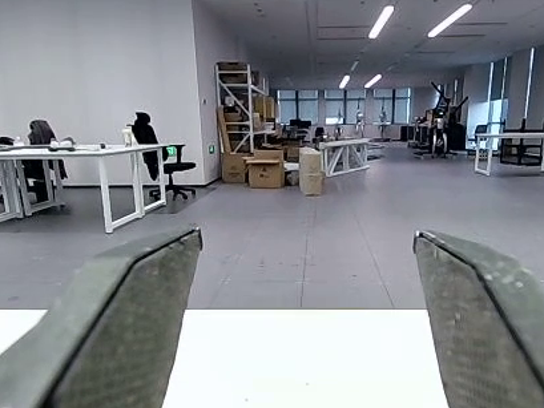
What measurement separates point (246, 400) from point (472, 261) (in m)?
0.290

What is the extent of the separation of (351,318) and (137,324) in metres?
0.388

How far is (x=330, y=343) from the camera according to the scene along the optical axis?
0.384 metres

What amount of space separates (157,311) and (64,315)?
19 mm

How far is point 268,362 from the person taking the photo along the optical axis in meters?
0.361

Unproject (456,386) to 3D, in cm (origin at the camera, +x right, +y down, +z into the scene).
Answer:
(3.5, 3.5, 7.2)

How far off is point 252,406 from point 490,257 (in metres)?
0.284

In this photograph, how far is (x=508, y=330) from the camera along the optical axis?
0.055 metres

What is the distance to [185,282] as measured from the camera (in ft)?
0.303

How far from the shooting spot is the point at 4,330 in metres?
0.447

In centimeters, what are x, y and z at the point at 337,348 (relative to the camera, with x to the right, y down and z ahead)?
(6.2, 13.9, 37.6)

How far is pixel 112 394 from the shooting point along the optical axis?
0.063 metres

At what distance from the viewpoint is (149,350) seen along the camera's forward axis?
76 millimetres

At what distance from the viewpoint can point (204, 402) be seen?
316 millimetres

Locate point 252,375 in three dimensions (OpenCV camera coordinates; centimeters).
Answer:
(-1.7, 14.8, 34.5)

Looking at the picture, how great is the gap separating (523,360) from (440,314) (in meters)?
0.028

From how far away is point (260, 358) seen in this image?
369 mm

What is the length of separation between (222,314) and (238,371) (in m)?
0.109
